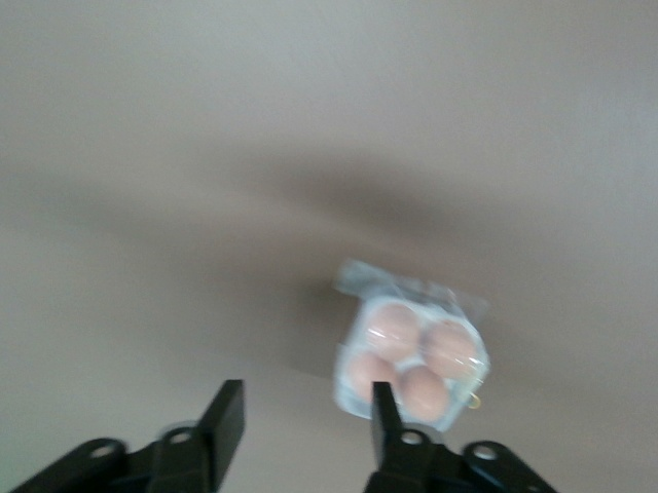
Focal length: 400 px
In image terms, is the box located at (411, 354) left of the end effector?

no

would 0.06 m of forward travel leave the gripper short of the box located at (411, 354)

yes

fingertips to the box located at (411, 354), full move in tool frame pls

0.073 m right, 0.033 m down, 0.149 m forward

